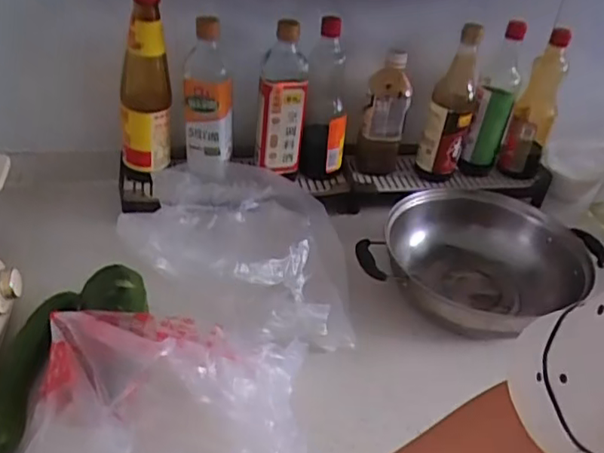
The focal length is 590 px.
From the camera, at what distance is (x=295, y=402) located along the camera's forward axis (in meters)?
0.628

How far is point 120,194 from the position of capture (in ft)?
2.792

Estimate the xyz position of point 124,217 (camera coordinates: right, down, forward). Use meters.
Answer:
(-0.201, -0.010, 0.665)

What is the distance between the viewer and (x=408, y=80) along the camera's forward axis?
85.7 cm

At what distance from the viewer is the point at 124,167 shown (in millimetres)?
846

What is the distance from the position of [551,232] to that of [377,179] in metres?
0.259

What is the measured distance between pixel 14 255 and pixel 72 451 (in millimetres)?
482

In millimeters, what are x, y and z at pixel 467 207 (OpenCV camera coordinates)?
(239, -27, 841)

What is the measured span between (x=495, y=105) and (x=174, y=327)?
577 mm

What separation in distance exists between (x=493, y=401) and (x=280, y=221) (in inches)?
17.14

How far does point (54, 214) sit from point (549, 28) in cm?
77.4

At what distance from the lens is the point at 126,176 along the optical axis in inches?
33.23

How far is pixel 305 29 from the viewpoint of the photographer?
0.764 metres

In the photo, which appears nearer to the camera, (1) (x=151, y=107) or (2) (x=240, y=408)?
(2) (x=240, y=408)

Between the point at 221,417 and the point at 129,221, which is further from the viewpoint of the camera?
the point at 129,221

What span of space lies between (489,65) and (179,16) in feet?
1.450

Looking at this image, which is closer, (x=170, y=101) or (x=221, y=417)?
(x=221, y=417)

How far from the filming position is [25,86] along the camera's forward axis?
95.1 cm

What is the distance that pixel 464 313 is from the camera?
675 millimetres

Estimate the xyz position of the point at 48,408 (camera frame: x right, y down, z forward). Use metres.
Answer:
(-0.233, 0.168, 0.540)

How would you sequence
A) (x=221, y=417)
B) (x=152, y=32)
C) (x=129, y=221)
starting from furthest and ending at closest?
(x=152, y=32)
(x=129, y=221)
(x=221, y=417)

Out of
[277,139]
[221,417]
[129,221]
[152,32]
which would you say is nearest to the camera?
[221,417]

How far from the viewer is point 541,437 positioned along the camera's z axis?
0.346 metres
